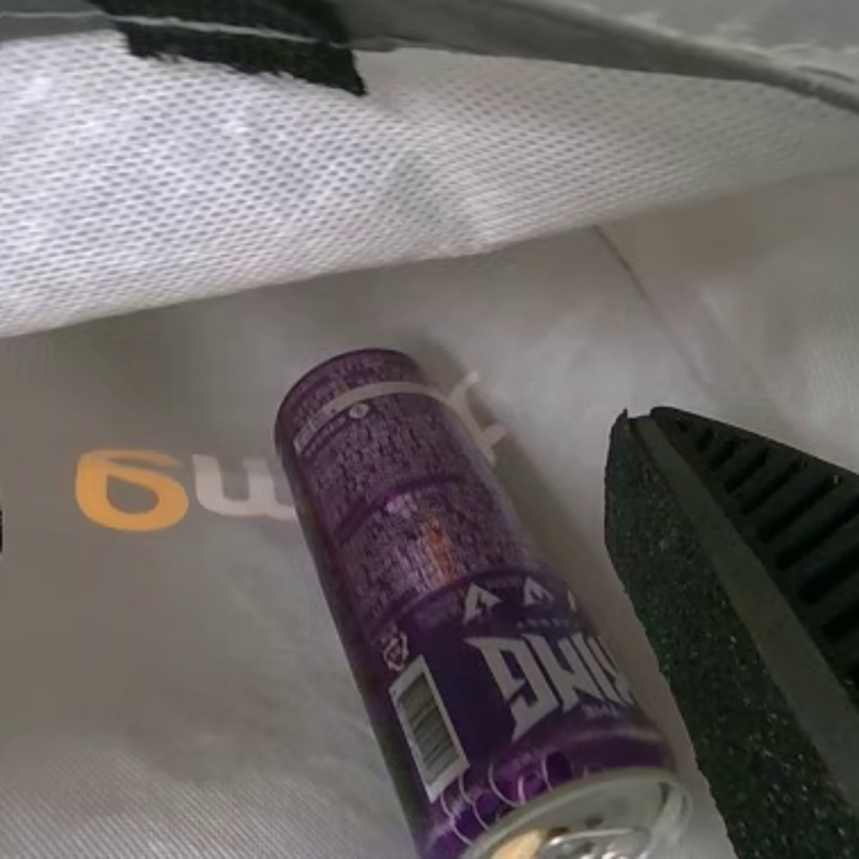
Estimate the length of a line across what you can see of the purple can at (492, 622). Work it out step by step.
Actual size ≈ 5.5 cm
Endpoints: (354, 674), (571, 593)
Apparent size = sqrt((571 - 354)^2 + (674 - 593)^2) = 232 px
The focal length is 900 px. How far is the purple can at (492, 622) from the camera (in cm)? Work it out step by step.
Distance from the camera = focal length * actual size / apparent size = 900 * 5.5 / 232 = 21.3 cm
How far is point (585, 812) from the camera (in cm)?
17.5
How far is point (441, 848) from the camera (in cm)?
17.2
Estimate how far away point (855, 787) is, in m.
0.060
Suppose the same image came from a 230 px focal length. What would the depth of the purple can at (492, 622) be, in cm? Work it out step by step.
Distance from the camera = focal length * actual size / apparent size = 230 * 5.5 / 232 = 5.5 cm
